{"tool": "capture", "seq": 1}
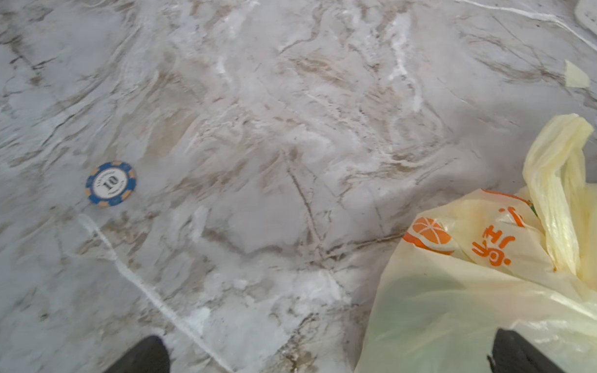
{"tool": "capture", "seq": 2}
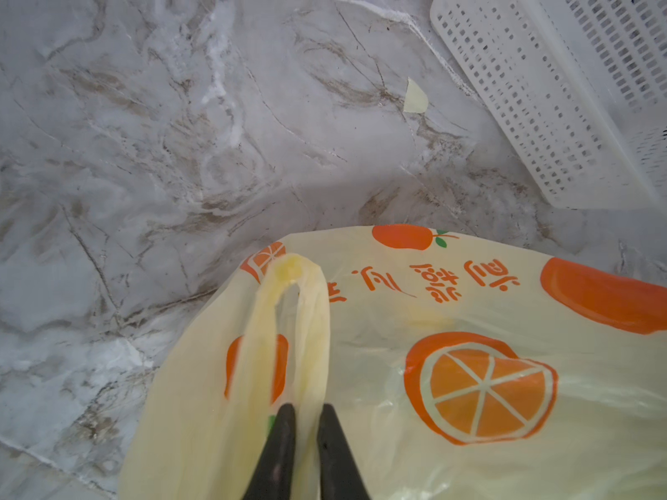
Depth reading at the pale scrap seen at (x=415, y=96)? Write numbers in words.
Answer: three hundred forty-one millimetres
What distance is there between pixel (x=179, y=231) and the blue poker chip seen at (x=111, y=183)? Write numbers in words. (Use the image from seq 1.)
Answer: seventy-five millimetres
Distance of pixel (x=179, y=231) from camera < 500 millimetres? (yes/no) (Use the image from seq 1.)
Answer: yes
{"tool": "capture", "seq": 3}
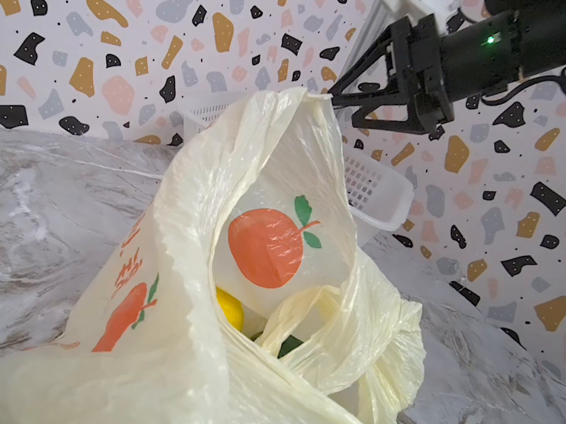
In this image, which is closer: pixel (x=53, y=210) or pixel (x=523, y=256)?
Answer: pixel (x=53, y=210)
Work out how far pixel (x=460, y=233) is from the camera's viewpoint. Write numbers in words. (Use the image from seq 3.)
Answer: eight hundred eight millimetres
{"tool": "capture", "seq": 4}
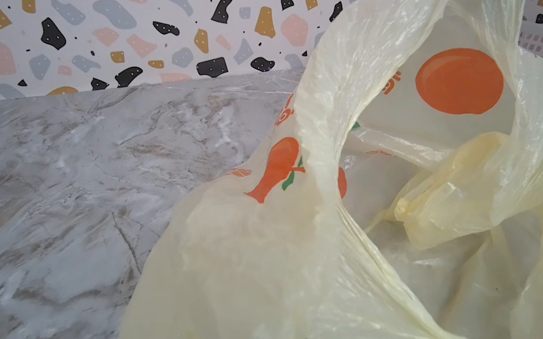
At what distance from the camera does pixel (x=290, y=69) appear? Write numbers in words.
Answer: six hundred twenty-nine millimetres
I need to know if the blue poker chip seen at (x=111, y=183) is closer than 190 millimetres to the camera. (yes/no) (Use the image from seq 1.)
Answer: no
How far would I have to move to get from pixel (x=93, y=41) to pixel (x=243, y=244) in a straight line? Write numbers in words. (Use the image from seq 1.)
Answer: two hundred seventy-two millimetres
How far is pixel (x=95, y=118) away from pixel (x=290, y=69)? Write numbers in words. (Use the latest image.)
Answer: three hundred forty-six millimetres
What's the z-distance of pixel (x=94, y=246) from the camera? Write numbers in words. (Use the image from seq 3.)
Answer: four hundred three millimetres
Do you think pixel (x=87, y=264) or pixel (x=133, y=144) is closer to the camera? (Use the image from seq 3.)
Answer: pixel (x=87, y=264)
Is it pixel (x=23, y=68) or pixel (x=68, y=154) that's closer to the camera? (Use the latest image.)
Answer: pixel (x=68, y=154)
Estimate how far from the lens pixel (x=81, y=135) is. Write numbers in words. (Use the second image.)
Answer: two hundred twenty-five millimetres
